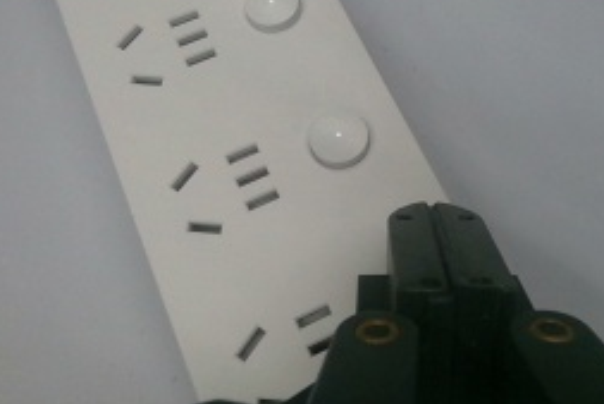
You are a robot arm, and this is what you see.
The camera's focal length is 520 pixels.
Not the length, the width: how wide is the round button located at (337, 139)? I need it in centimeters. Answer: 1.4 cm or so.
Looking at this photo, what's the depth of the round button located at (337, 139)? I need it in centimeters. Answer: Estimated at 11.9 cm.
